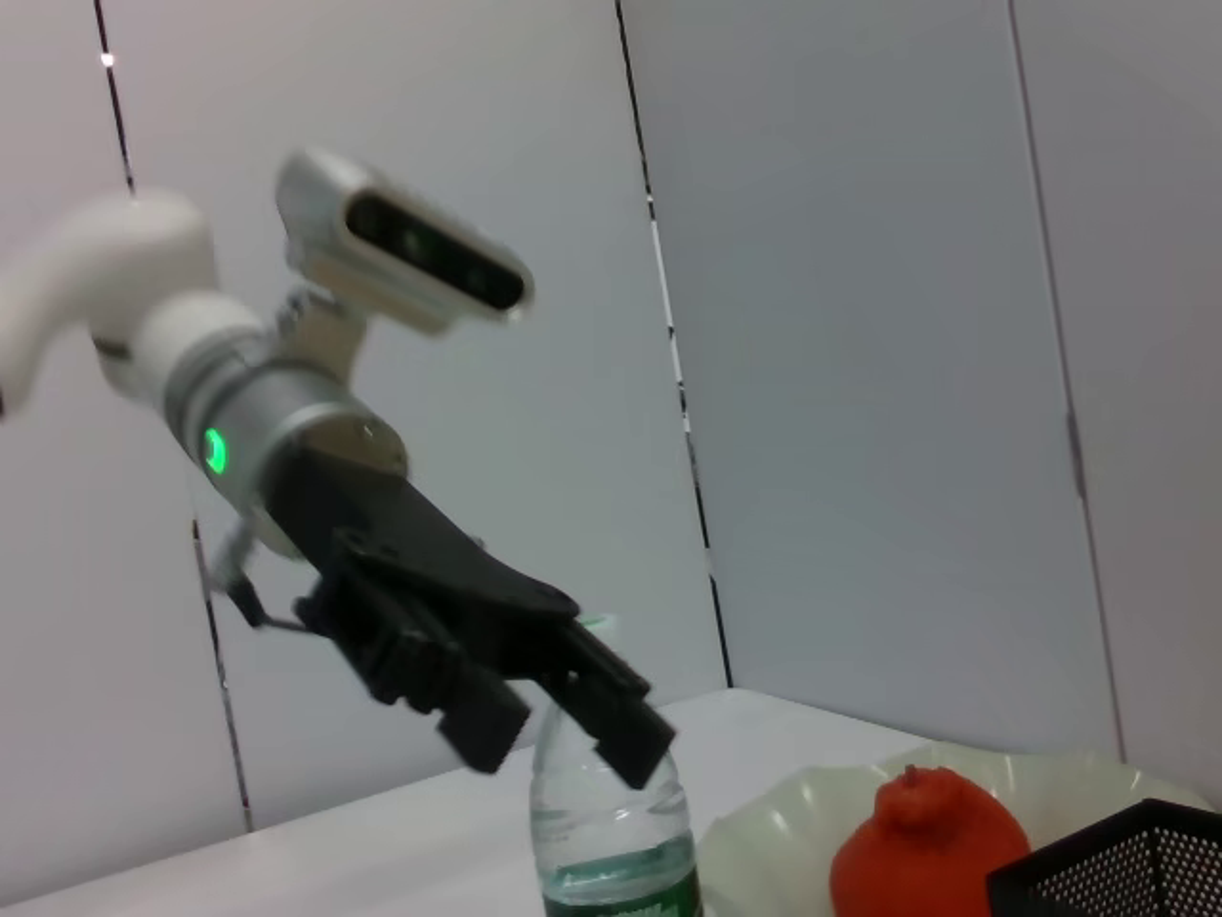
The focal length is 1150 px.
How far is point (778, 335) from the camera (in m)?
0.870
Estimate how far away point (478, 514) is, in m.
0.934
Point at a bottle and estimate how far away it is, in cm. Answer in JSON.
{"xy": [613, 841], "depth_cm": 41.7}
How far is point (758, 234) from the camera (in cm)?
87.1
